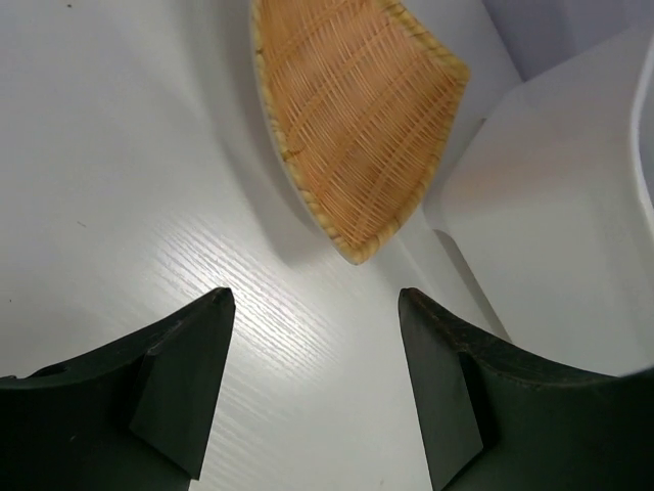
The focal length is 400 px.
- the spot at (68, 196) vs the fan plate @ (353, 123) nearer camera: the spot at (68, 196)
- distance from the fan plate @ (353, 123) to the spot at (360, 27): 7.3cm
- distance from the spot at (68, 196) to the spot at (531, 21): 53.0cm
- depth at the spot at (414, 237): 34.7cm
